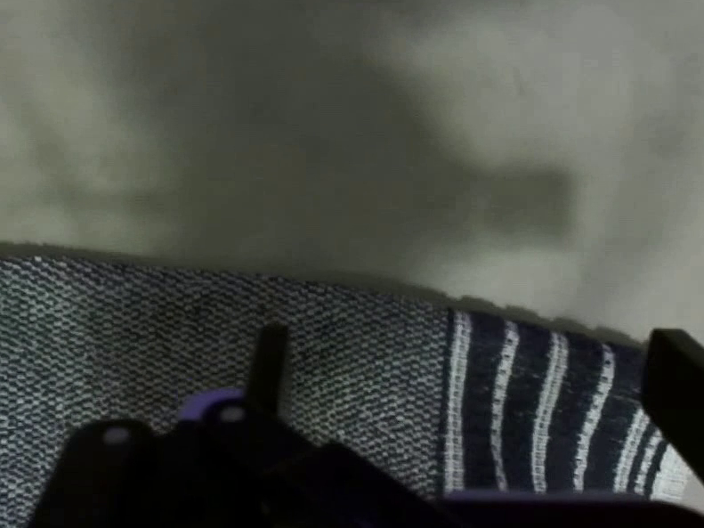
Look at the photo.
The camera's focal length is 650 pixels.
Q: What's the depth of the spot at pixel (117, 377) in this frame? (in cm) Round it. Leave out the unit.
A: 26
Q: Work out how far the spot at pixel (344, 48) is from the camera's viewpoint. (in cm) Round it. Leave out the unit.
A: 28
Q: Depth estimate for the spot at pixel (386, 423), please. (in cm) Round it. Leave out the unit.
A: 26
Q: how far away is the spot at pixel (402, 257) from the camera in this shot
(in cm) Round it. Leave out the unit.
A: 28
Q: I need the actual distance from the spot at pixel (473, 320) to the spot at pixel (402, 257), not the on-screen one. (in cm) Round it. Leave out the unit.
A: 4
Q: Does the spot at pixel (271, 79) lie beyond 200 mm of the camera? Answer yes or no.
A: yes
